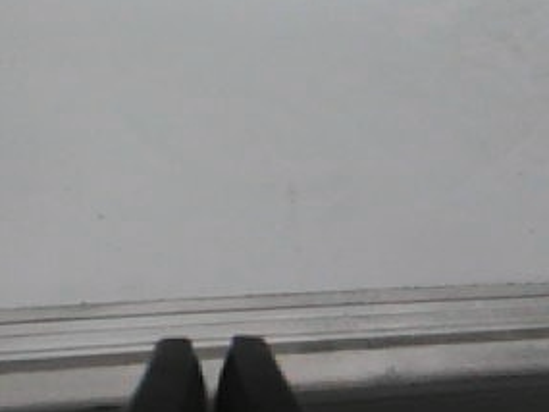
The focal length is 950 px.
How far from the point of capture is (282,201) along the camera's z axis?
0.634 ft

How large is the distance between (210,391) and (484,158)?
0.293 feet

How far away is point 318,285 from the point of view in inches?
7.61

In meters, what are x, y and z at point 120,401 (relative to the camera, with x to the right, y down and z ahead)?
(-0.028, 0.035, 0.171)

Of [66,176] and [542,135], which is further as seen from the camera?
[542,135]

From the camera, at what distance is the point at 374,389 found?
0.625ft

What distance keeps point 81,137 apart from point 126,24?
25 mm

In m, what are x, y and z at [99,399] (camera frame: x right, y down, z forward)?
(-0.031, 0.034, 0.170)

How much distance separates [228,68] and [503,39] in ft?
0.210

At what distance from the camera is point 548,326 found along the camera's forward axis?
20.2cm

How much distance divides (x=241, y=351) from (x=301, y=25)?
0.347ft

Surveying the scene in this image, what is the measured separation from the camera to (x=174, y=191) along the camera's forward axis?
0.187m

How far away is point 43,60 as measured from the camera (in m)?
0.182

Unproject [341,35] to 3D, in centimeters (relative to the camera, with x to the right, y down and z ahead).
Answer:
(1.4, -3.6, 20.2)

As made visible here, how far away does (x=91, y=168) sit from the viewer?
0.599 feet

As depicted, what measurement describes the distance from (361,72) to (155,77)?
0.045m

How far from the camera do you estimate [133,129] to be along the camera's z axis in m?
0.186

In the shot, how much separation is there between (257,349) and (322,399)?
79mm

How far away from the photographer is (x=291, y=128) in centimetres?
19.6

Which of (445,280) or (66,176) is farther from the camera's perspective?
(445,280)
